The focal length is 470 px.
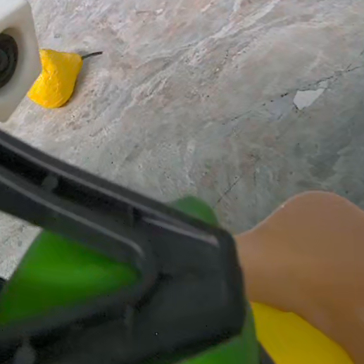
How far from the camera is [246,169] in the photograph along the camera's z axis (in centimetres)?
34.0

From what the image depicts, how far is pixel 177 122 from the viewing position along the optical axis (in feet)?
1.26

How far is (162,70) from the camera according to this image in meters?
0.42

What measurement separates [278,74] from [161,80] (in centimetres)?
10.3

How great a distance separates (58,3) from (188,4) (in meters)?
0.21

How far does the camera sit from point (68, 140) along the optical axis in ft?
1.42

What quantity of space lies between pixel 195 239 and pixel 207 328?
13mm

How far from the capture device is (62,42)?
0.52 m

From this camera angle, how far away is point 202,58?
40.4 centimetres

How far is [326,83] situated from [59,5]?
1.184 ft

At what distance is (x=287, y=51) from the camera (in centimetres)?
36.8

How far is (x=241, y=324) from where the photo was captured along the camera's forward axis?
0.245ft

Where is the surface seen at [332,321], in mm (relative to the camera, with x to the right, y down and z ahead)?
(66, 57, 247)

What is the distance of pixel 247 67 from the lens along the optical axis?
1.240 feet

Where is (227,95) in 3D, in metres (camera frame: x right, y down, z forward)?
(0.033, -0.065, 0.374)

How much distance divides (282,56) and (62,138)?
0.684 ft

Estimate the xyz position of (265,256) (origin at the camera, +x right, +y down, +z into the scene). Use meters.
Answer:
(0.039, 0.032, 0.257)

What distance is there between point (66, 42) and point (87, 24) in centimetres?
3.0
